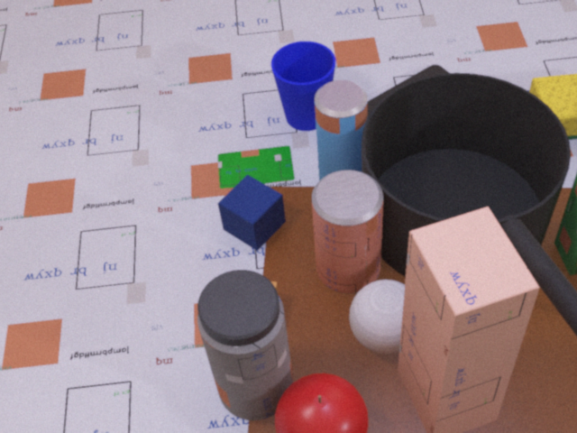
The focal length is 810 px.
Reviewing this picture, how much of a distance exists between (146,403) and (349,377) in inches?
7.59

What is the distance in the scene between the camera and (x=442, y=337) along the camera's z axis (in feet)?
1.952

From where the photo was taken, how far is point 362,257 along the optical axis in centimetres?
77.6

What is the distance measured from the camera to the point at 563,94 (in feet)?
3.033

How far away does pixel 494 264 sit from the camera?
0.572 m

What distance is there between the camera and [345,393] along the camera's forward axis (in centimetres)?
68.4

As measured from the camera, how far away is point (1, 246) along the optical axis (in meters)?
0.893

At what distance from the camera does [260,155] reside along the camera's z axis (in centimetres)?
95.0

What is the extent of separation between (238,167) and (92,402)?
1.034 feet

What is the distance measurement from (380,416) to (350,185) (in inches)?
8.41

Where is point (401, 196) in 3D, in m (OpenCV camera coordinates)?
(0.125, -0.022, 0.894)

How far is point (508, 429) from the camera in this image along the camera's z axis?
0.727 m

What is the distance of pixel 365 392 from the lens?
0.758m

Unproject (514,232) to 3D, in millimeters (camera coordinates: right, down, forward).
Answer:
(200, 14, 717)

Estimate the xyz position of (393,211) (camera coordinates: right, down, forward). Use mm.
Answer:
(99, -5, 765)

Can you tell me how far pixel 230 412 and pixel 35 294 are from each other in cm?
25.4

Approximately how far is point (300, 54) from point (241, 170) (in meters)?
0.154

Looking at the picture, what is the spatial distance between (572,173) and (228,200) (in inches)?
15.12
